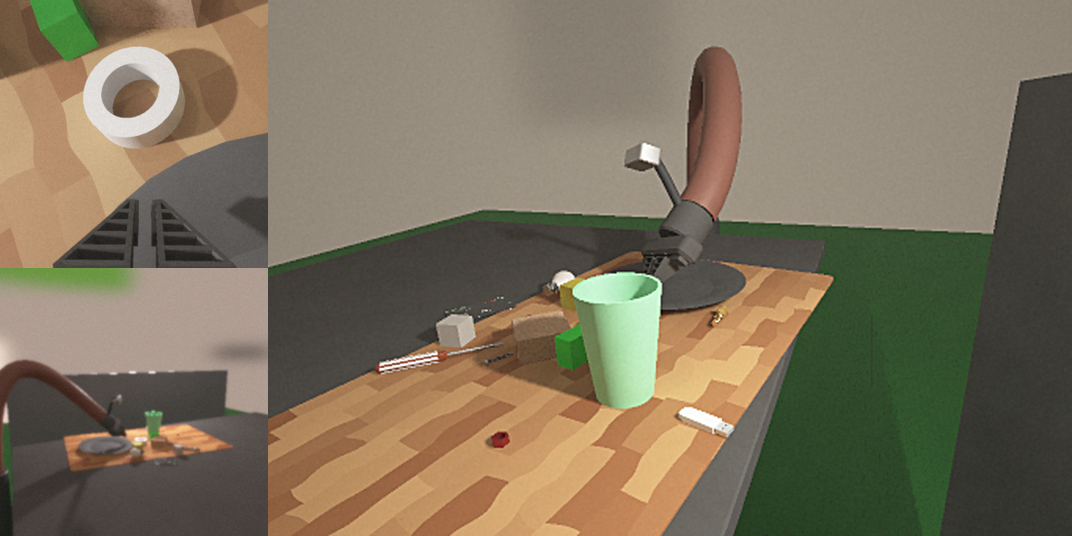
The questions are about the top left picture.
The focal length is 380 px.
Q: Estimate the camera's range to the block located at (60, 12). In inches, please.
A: 8.3
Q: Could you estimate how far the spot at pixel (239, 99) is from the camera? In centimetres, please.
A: 20.1
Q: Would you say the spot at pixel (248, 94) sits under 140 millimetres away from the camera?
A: nope
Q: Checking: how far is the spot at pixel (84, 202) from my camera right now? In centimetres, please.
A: 20.6
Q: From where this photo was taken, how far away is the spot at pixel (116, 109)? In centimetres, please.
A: 21.9
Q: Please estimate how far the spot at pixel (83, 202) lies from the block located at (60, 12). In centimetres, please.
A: 10.6
